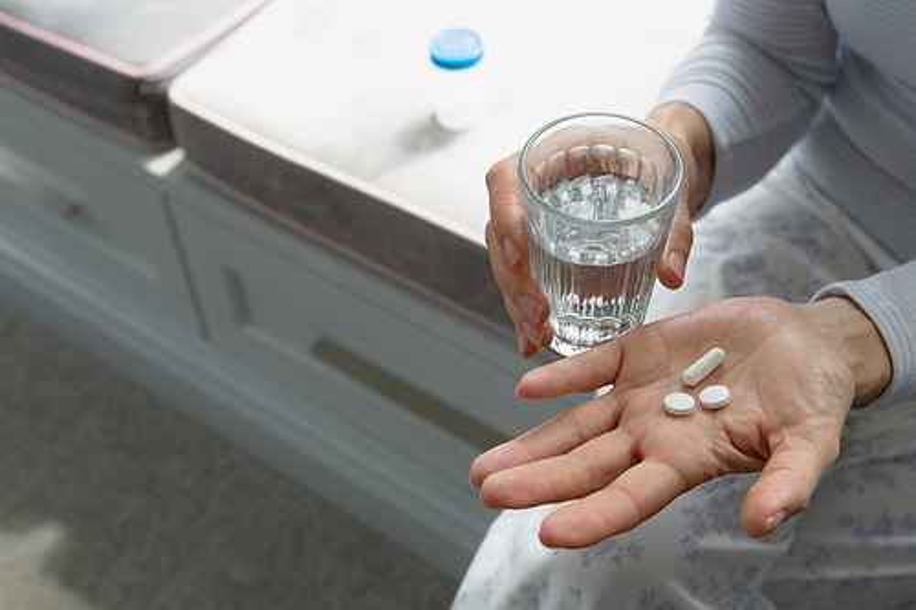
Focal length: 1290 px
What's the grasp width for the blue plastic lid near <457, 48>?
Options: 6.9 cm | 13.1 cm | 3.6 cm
3.6 cm
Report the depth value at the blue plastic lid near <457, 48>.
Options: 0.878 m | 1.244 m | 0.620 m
0.878 m
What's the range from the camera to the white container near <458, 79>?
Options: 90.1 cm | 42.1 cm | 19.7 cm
90.1 cm
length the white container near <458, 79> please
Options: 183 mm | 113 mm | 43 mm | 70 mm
70 mm
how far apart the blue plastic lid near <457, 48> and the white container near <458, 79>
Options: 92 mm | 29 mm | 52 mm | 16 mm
29 mm
